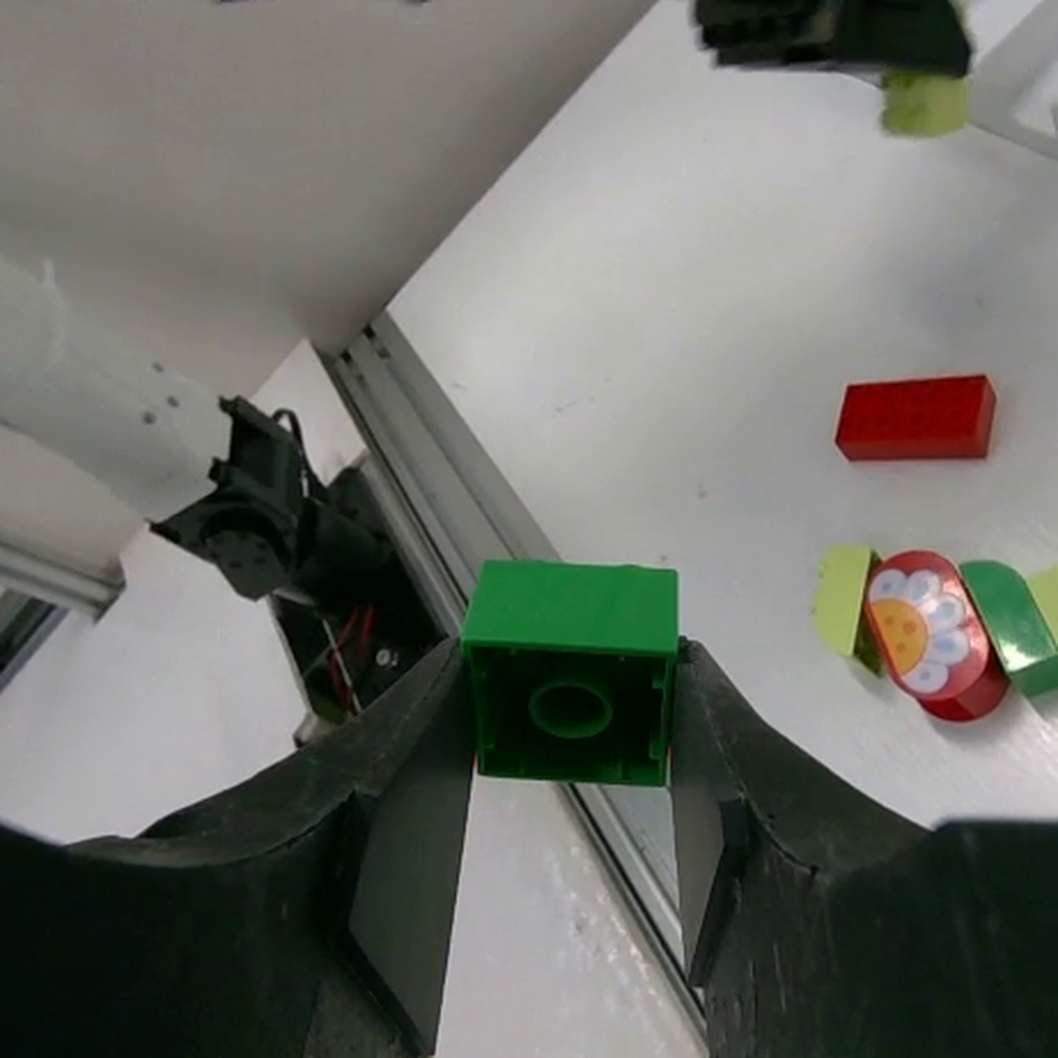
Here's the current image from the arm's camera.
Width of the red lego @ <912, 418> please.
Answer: The red lego @ <912, 418> is approximately 1.4 inches in width.
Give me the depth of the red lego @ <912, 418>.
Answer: From where the picture was taken, the red lego @ <912, 418> is about 15.4 inches away.
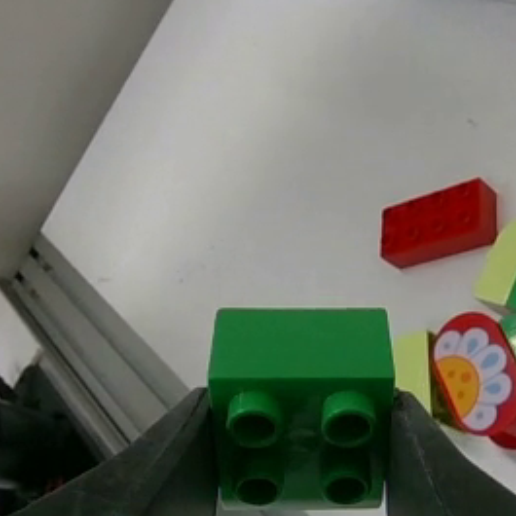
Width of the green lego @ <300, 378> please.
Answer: The green lego @ <300, 378> is approximately 1.2 inches in width.
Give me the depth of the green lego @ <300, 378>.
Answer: From where the picture was taken, the green lego @ <300, 378> is about 5.0 inches away.
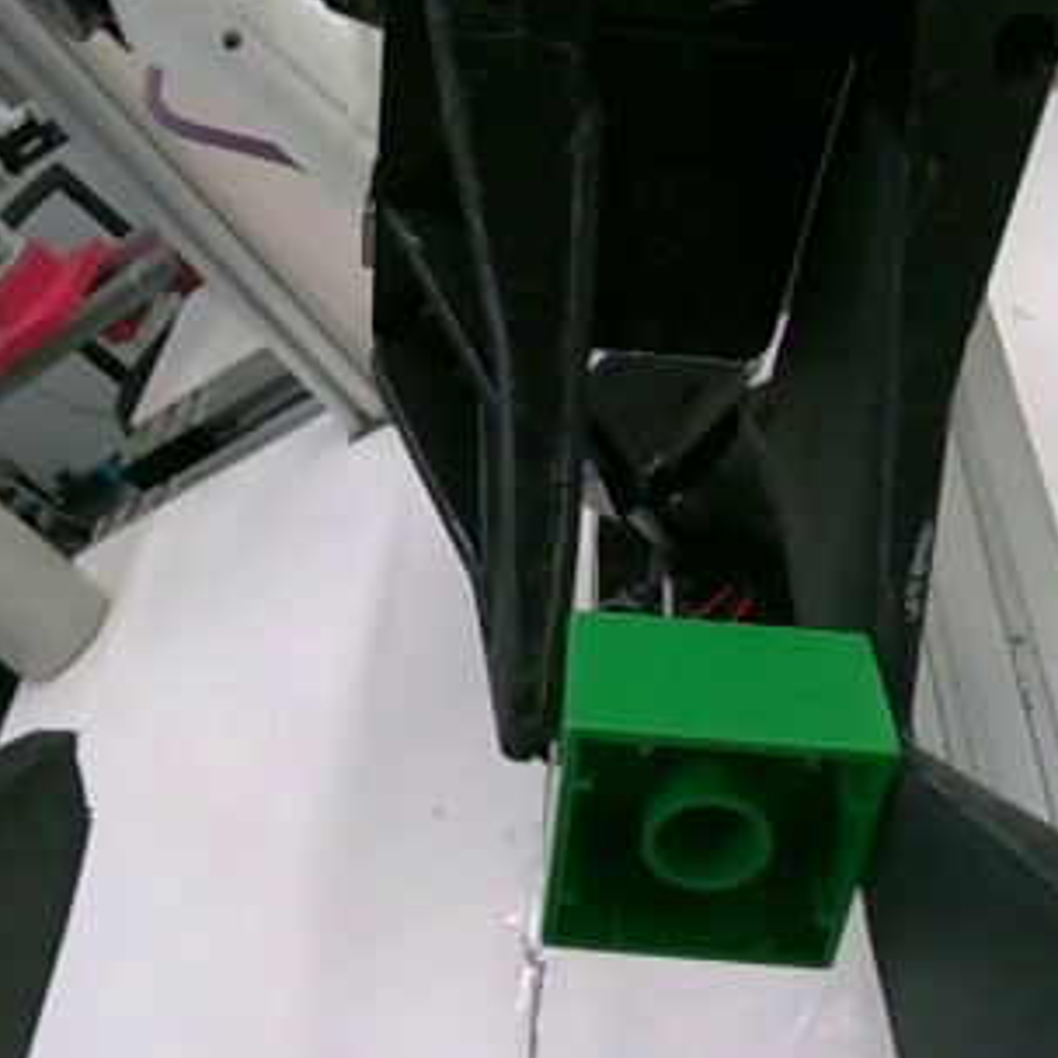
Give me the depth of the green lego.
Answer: From where the picture was taken, the green lego is about 5.1 inches away.
